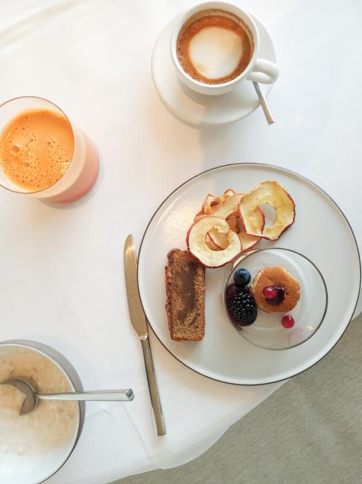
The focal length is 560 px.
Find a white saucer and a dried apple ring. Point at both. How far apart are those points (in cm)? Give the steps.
White saucer: pixel (202, 102), depth ≈ 59.7 cm
Dried apple ring: pixel (278, 205), depth ≈ 60.1 cm
Offset in the image plane ≈ 13.7 cm
Depth offset = 60.1 - 59.7 = 0.4 cm
Total distance = sqrt(offset in the image plane^2 + depth offset^2) = sqrt(13.7^2 + 0.4^2) = 13.7 cm
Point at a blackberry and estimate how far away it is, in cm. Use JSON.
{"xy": [242, 308], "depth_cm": 56.4}
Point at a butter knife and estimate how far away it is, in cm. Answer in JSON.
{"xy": [142, 329], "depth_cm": 60.9}
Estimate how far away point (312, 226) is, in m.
0.609
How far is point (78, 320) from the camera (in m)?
0.623
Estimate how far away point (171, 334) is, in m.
0.595
